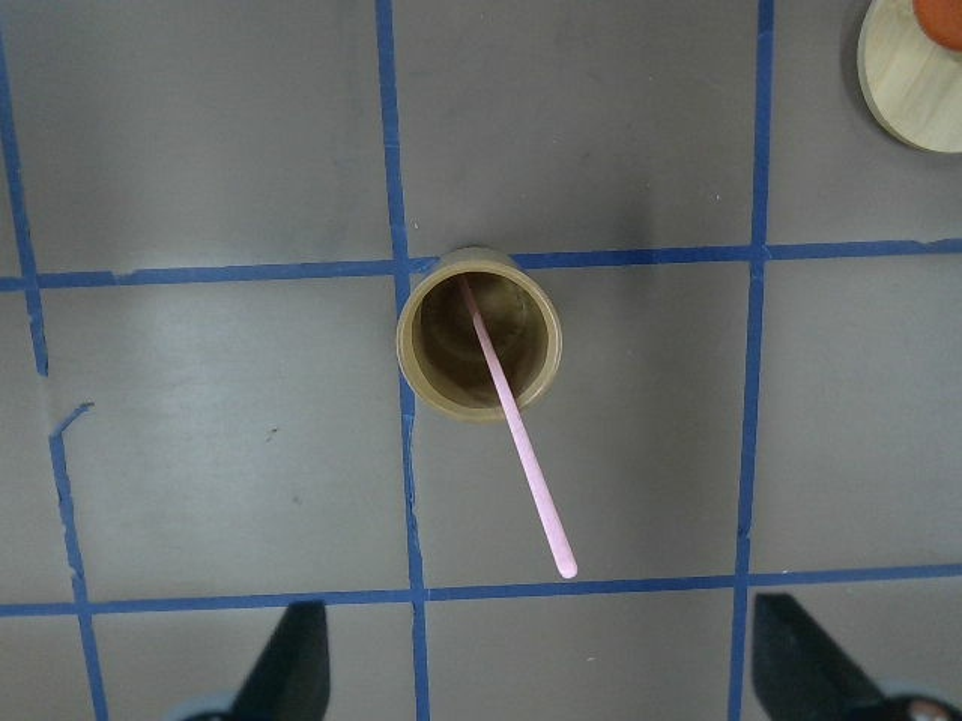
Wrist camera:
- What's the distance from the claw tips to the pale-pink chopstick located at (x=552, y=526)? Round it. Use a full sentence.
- The gap between the jaw tips and the pale-pink chopstick located at (x=552, y=526) is about 0.11 m.
